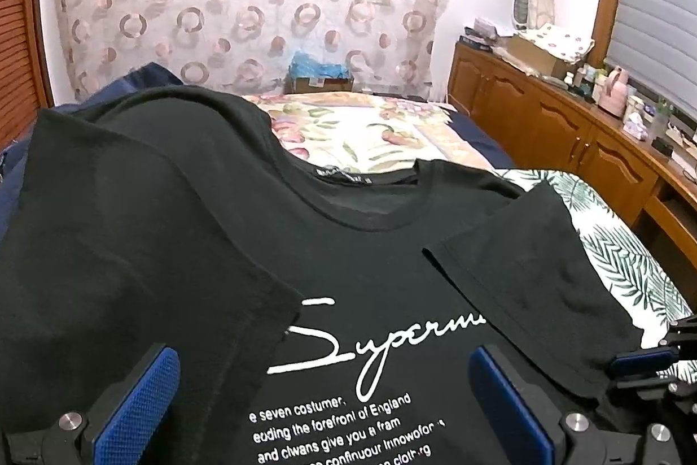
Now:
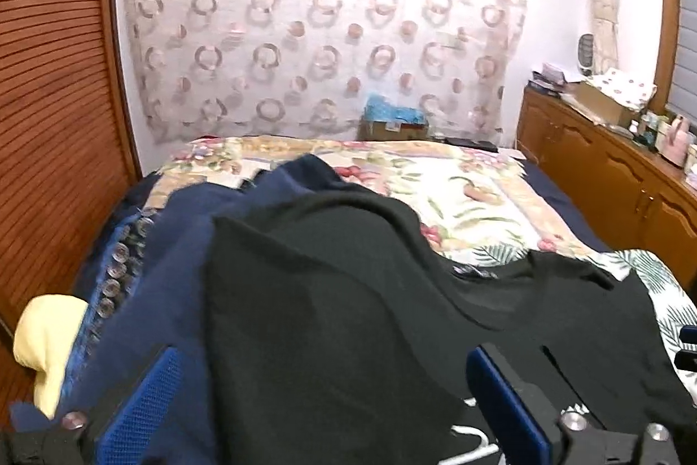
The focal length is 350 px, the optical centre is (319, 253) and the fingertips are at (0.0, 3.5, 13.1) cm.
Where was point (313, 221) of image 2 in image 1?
[130, 112]
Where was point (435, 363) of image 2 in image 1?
[269, 255]
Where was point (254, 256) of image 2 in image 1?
[61, 138]
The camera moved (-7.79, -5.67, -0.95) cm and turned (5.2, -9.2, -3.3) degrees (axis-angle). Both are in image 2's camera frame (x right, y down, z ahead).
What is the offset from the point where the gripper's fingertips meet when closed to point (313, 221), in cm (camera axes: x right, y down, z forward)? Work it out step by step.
Same point in image 1: (130, 112)
Lens distortion: too large to triangulate
Depth by eye ≈ 21.5 cm
Right of the camera = (x - centre x) × depth / focal length = (313 - 319) × 21.5 / 350 = -0.4 cm
Down from the camera = (y - centre y) × depth / focal length = (221 - 253) × 21.5 / 350 = -2.0 cm
Offset = (right, down, depth) - fingertips = (-0.4, -2.0, 21.5) - (0.0, 3.5, 13.1) = (-0.4, -5.5, 8.4) cm
Between the fingers? no
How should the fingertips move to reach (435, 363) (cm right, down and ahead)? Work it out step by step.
Same point in image 1: (269, 255)
Lens distortion: too large to triangulate
Depth by eye ≈ 22.7 cm
Right of the camera ≈ 8.1 cm
Down from the camera ≈ 7.7 cm
Offset = (right, down, depth) - fingertips = (8.1, 7.7, 22.7) - (0.0, 3.5, 13.1) = (8.1, 4.2, 9.6) cm
Between the fingers? no
